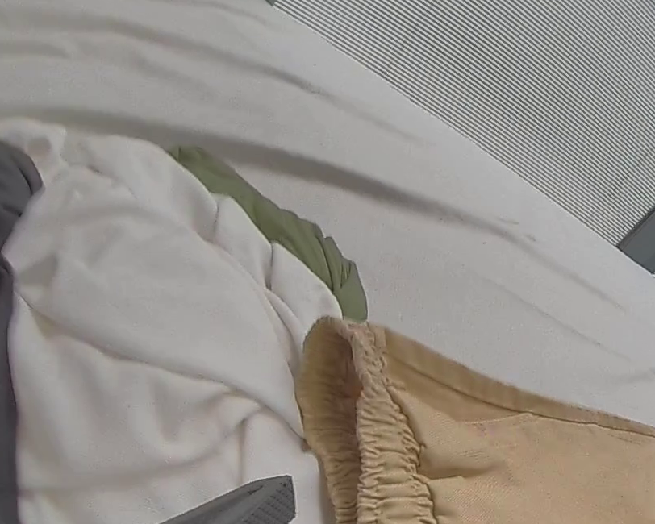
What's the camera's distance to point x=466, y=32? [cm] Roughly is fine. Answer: ~96 centimeters.
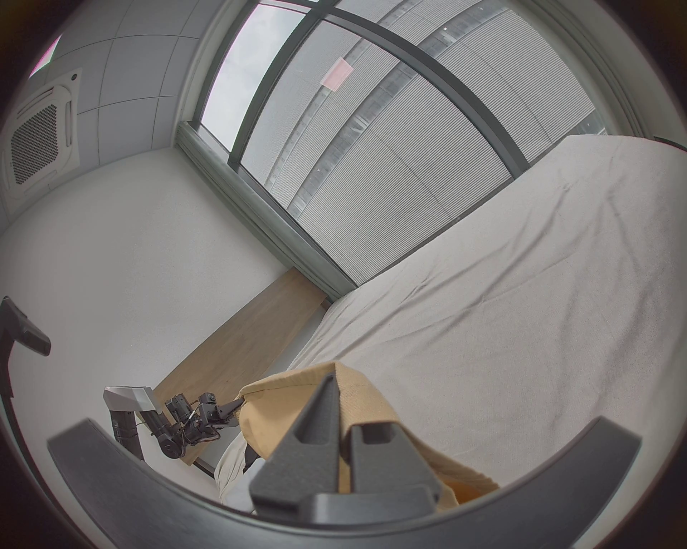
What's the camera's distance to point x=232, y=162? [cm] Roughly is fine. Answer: ~143 centimeters.
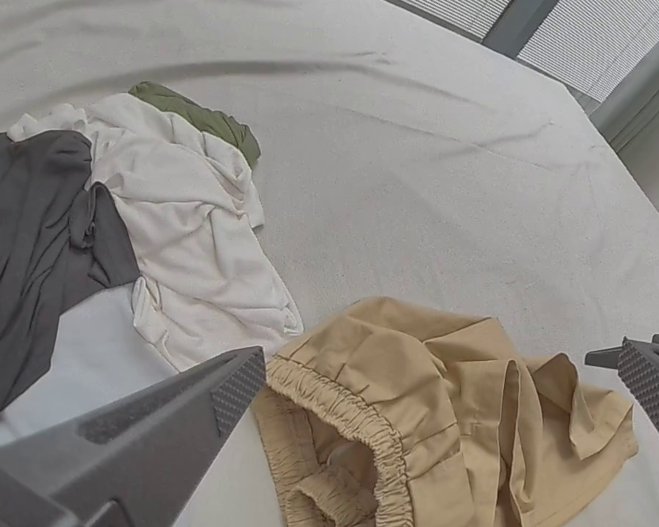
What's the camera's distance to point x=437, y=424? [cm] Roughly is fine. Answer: ~28 centimeters.
